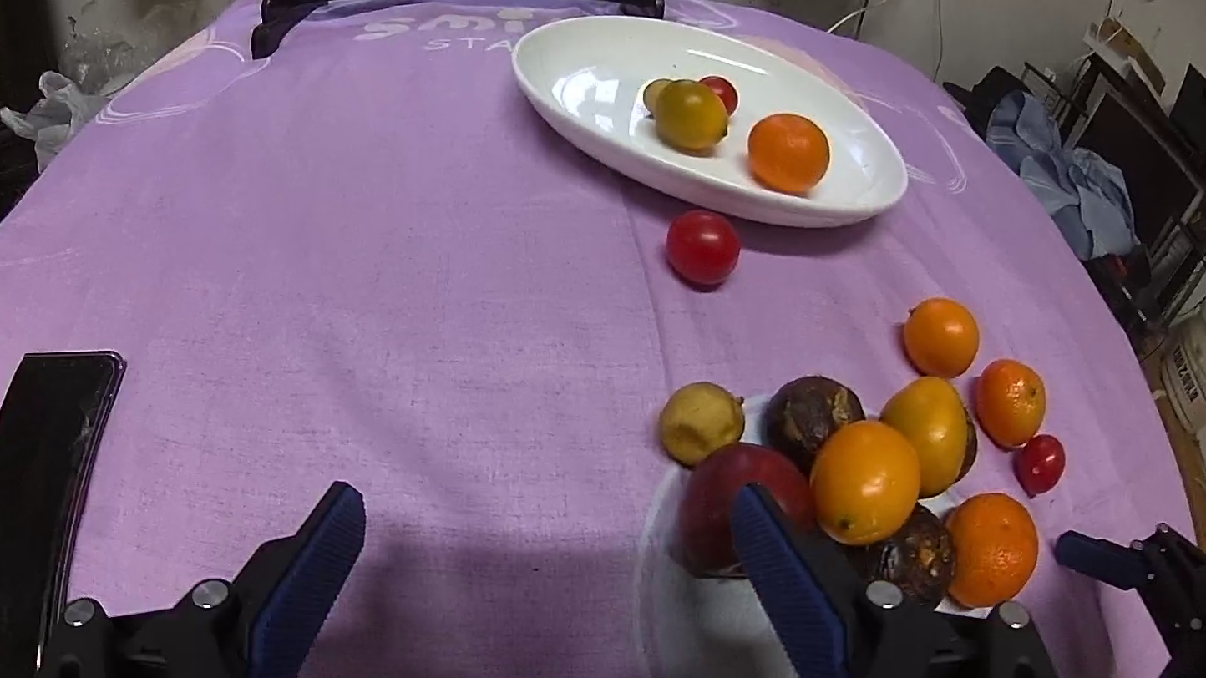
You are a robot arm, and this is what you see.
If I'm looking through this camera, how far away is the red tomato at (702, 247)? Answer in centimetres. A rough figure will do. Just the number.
19
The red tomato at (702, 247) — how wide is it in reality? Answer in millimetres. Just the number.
31
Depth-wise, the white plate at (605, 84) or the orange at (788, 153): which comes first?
orange
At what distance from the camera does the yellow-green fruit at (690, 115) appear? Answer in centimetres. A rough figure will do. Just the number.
24
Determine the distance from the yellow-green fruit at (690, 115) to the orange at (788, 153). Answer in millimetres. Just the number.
55
